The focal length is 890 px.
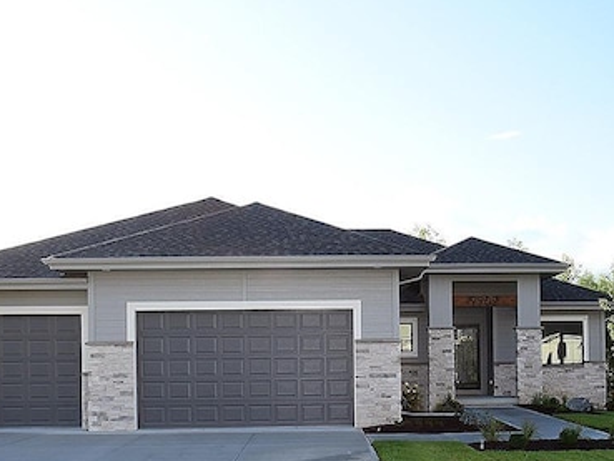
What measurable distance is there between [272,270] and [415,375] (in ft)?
28.7

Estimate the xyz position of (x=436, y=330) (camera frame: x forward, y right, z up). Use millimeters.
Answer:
(22950, 3318, -2566)

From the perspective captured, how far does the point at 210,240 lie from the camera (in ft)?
58.0

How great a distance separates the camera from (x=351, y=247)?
1748cm

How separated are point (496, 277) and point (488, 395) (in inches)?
167

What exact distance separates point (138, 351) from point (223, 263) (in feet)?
8.21

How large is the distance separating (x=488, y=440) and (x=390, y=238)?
7649 millimetres

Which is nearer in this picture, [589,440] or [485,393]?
[589,440]

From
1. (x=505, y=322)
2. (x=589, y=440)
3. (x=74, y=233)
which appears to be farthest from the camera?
(x=505, y=322)

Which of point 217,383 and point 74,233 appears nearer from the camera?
point 217,383

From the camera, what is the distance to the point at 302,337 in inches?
682

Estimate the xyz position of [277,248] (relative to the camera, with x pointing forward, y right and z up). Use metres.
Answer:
(17.17, -0.58, -0.36)

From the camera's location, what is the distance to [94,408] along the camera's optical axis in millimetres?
17279

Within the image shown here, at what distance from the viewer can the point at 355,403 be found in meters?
17.2

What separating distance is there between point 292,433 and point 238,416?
135 cm

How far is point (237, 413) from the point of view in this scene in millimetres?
17251

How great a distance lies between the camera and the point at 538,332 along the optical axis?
23.4 m

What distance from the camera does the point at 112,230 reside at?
2181 cm

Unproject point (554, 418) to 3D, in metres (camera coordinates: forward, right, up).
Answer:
(20.25, 5.58, -4.25)

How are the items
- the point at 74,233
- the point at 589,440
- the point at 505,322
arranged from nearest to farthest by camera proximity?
the point at 589,440
the point at 74,233
the point at 505,322

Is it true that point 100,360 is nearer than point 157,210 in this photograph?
Yes

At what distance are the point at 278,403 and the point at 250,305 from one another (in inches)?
78.4

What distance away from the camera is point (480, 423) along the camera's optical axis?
17.1 meters
